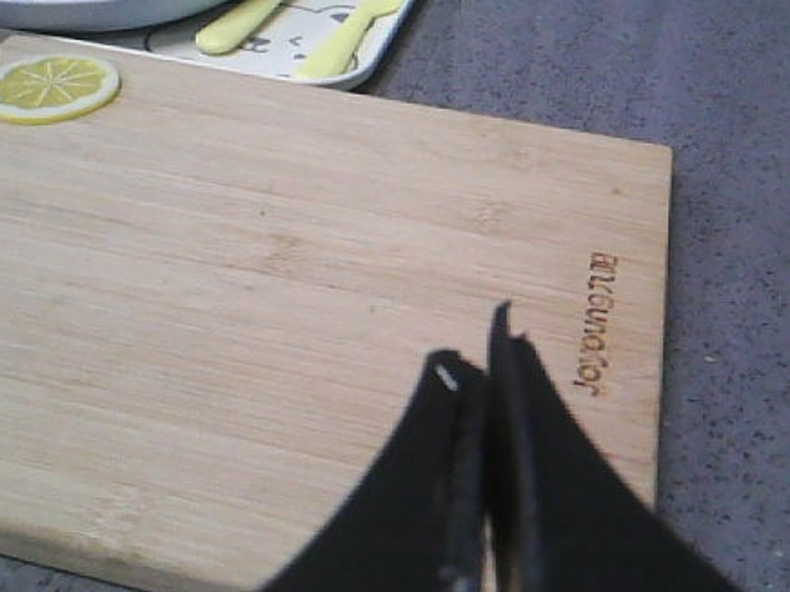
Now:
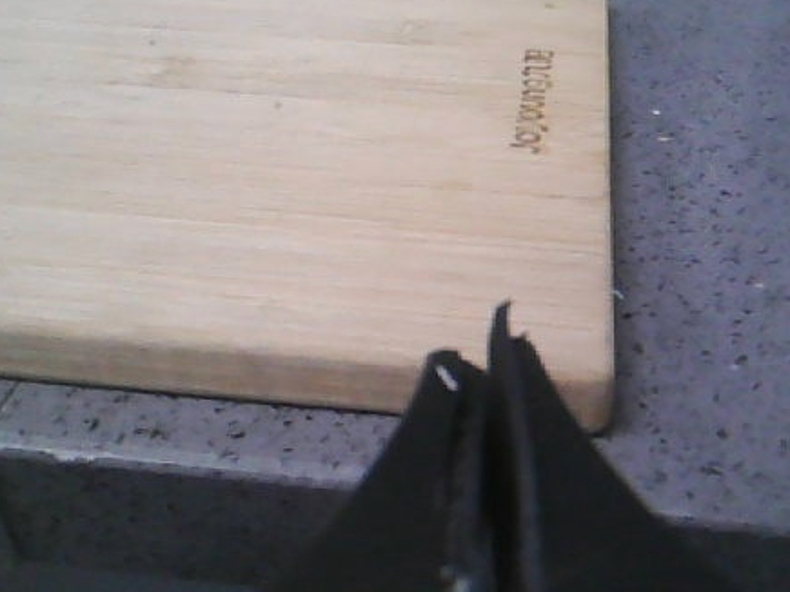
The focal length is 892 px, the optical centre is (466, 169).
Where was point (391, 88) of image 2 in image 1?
[471, 294]
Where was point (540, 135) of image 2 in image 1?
[600, 371]
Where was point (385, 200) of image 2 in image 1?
hidden
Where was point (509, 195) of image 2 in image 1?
hidden
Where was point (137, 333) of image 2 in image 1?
[258, 583]
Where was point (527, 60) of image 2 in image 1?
[593, 268]
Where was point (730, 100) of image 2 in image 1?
[774, 313]
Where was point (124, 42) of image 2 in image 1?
[238, 211]
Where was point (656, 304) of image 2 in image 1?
hidden
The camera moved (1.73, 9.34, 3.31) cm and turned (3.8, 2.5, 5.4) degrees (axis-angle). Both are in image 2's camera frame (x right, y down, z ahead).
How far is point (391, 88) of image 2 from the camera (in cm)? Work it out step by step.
In image 1: (471, 294)
Lens distortion: small
Without the rotation = (471, 294) rotated by (-3.8, -2.5, -5.4) degrees = (447, 356)
Shift in y = 356 - 88 = 268 px
Pixels from centre = 356 - 169 = 187 px
Depth = (focal length · move down - pixels from centre · move ahead) / shift = (892 · 9.34 - 187 · 3.31) / 268 = (8331.28 - 618.97) / 268 = 7712.31 / 268 = 28.8 cm
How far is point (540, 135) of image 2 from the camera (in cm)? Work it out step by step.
In image 1: (600, 371)
Lens distortion: small
Without the rotation = (600, 371) rotated by (-3.8, -2.5, -5.4) degrees = (584, 421)
Shift in y = 421 - 135 = 286 px
Pixels from centre = 421 - 169 = 252 px
Depth = (focal length · move down - pixels from centre · move ahead) / shift = (892 · 9.34 - 252 · 3.31) / 286 = (8331.28 - 834.12) / 286 = 7497.16 / 286 = 26.2 cm
